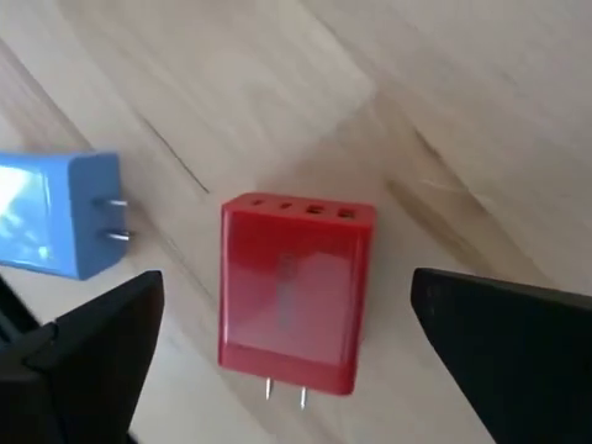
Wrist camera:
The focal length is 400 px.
Prompt: How far do you reckon the pale-blue plug @ (41, 231) is from the red charger block @ (296, 290) (centimetres)?
Response: 9.6 centimeters.

Prompt: Work out how far the red charger block @ (296, 290) is from the camera's viewpoint. (Unit: centimetres)
Response: 11.7 centimeters.

Prompt: Compute the depth of the pale-blue plug @ (41, 231) in camera coordinates. (Unit: centimetres)
Response: 13.6 centimeters.

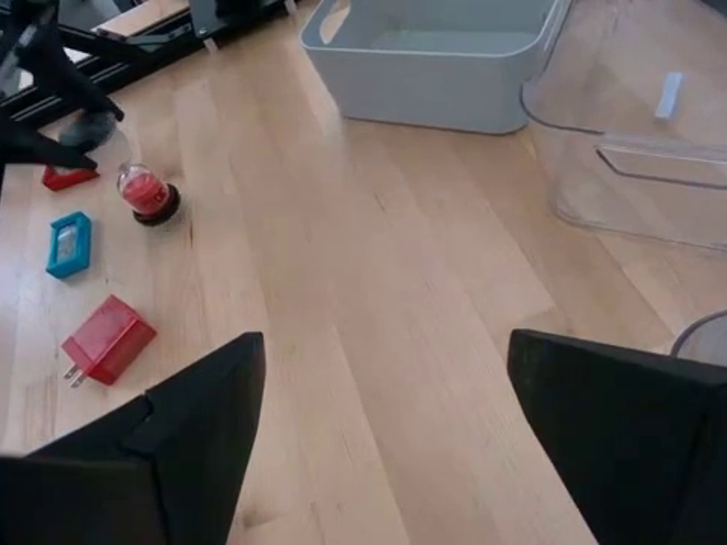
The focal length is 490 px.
Prompt: How far do you reckon the surface at (552, 485) is from the red-sand hourglass @ (144, 193) (centimetres)?
Response: 37.4 centimeters.

Prompt: Work out how far the surface at (471, 62) is from the camera's viewpoint. (Unit: centimetres)
Response: 34.3 centimeters.

Prompt: Compute the depth of the surface at (52, 289) in camera coordinates. (Unit: centimetres)
Response: 45.3 centimeters.

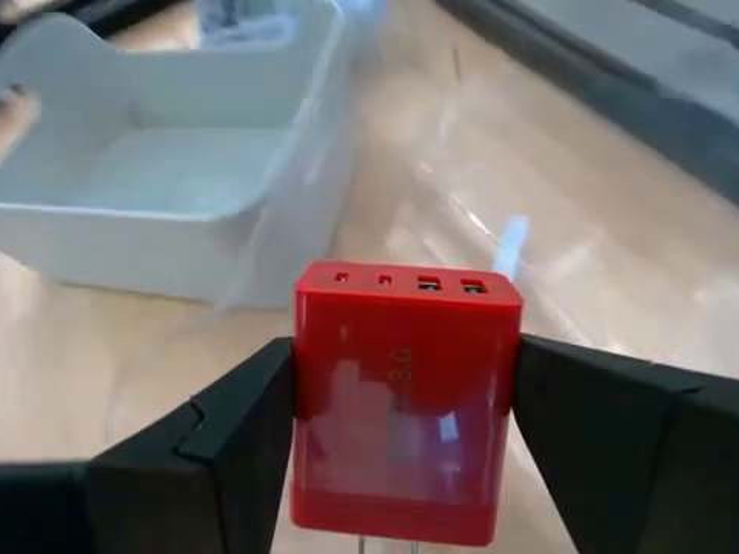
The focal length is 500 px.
Prompt: How far do you reckon the white bin @ (133, 174) is from the surface at (505, 202) (centimetres)?
Response: 23.1 centimeters.

Prompt: Work out how far the white bin @ (133, 174) is from the camera's viewpoint. (Unit: centimetres)
Response: 31.8 centimeters.

Prompt: Compute the depth of the red block @ (402, 396) in camera coordinates. (Unit: centimetres)
Response: 10.0 centimeters.

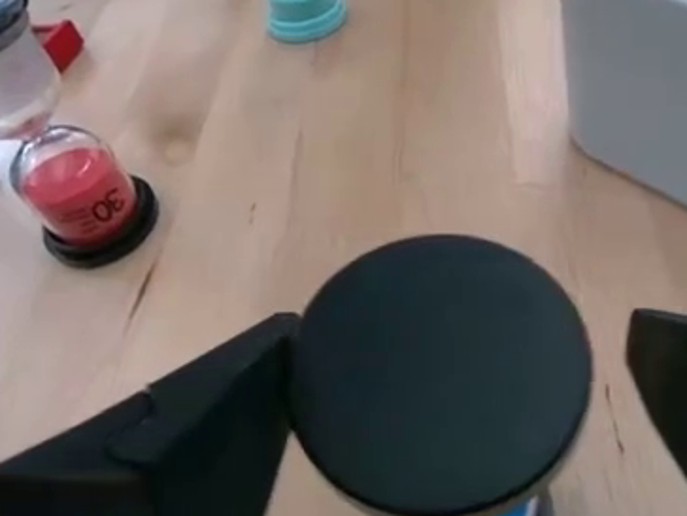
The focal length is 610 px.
Prompt: How far do you reckon the surface at (87, 358) is from the red sand timer @ (78, 182) (centimetres)?
Response: 6.4 centimeters.

Prompt: Work out how far the surface at (40, 142) is from the camera's viewpoint. (Unit: centimetres)
Response: 23.4 centimeters.

Prompt: Compute the depth of the surface at (527, 333) in camera coordinates. (Unit: centimetres)
Response: 8.8 centimeters.

